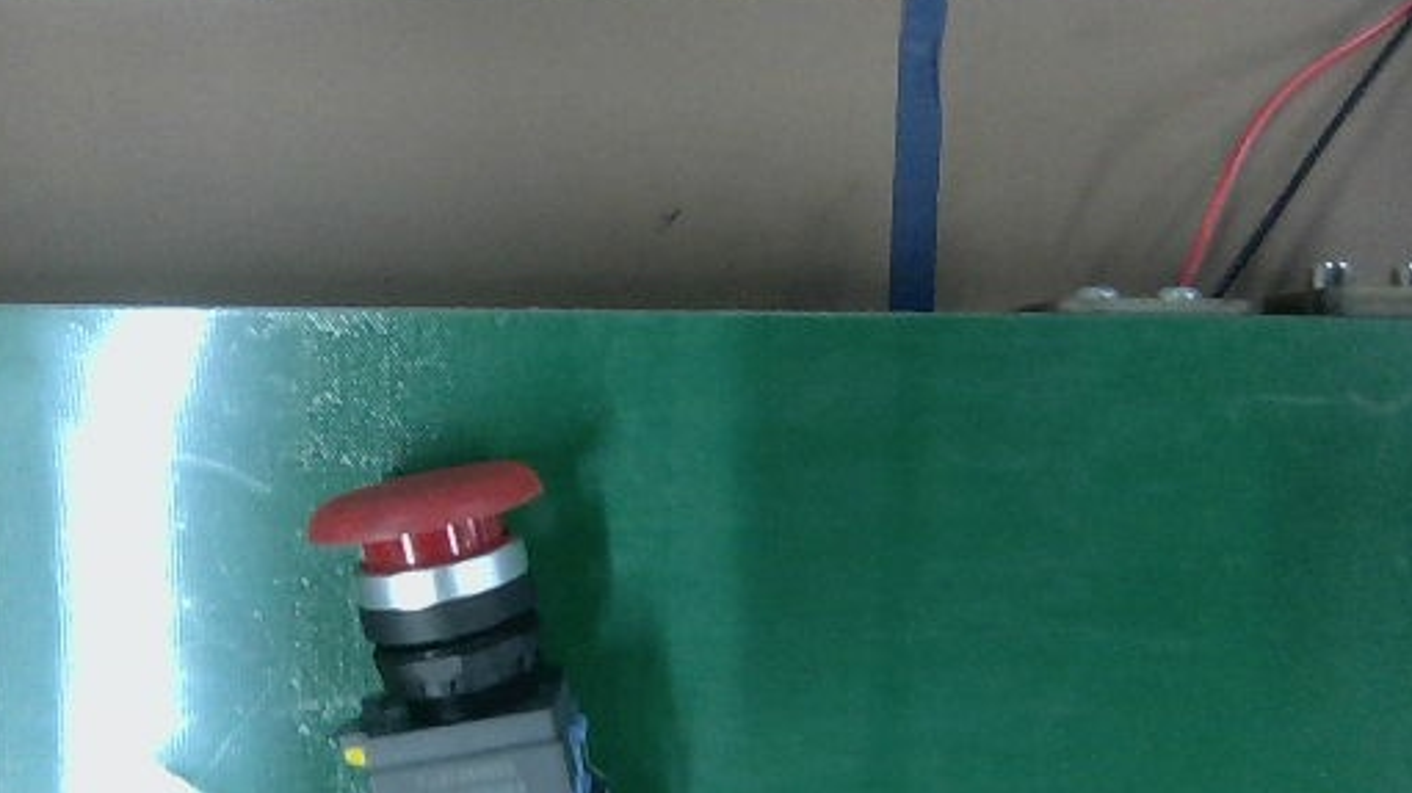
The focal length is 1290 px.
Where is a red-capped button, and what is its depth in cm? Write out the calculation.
Pixel: (440, 518)
Opposite edges: (315, 541), (534, 497)
Size in pixels = sqrt((534 - 315)^2 + (541 - 497)^2) = 223 px
Actual size ≈ 3.8 cm
Distance from the camera = focal length * actual size / size in pixels = 1290 * 3.8 / 223 = 22.0 cm
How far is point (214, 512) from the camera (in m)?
0.235
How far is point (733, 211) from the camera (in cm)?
29.1
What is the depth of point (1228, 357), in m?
0.223
